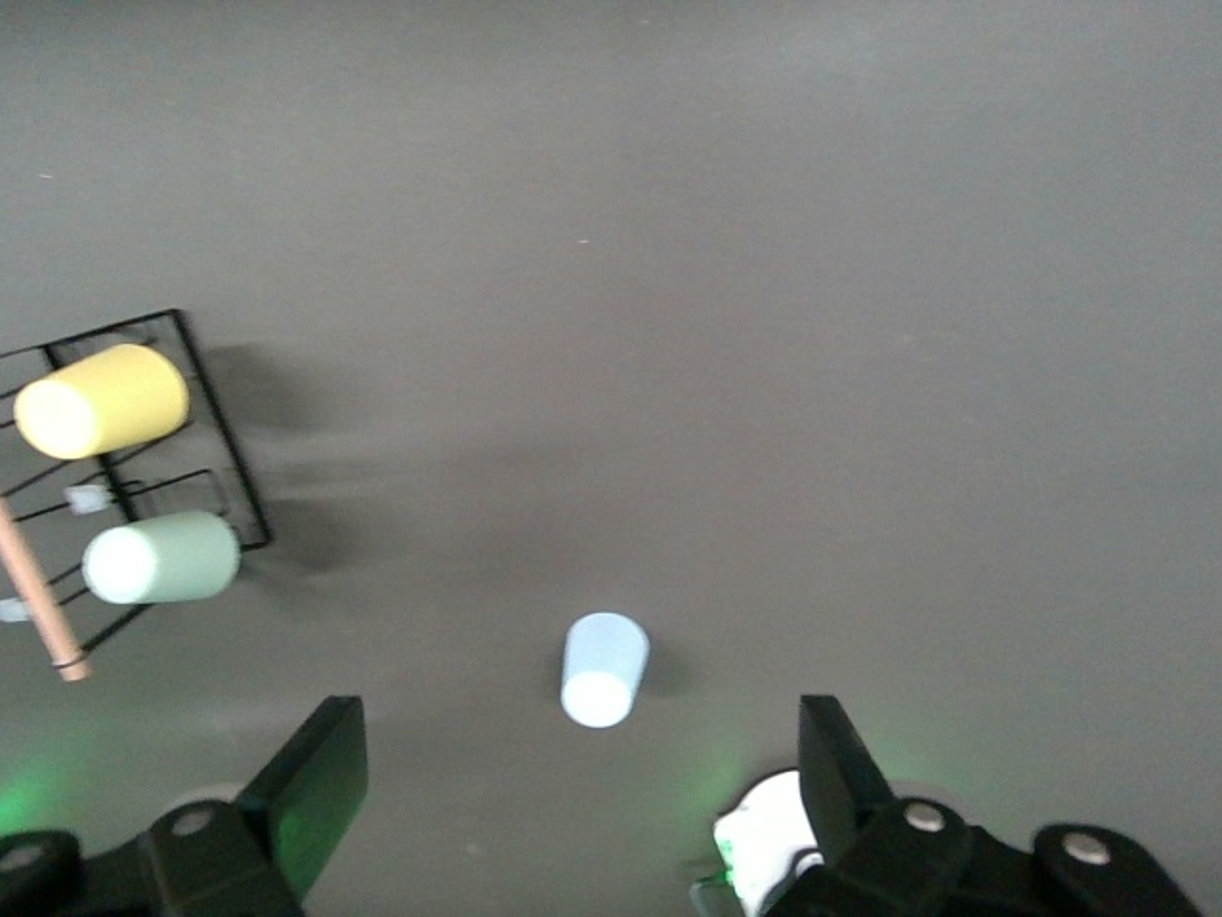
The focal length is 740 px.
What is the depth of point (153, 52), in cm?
56.0
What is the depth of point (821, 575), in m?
0.665
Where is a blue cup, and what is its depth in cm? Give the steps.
Position in the image: (604, 669)
Endpoints: (594, 726), (613, 613)
Size in the image = √((613 − 594)² + (726 − 613)²) = 115 px
Physical size ≈ 10.6 cm
Depth = focal length × physical size ÷ size in the image = 740 × 10.6 ÷ 115 = 68.2 cm
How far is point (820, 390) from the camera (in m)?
0.607
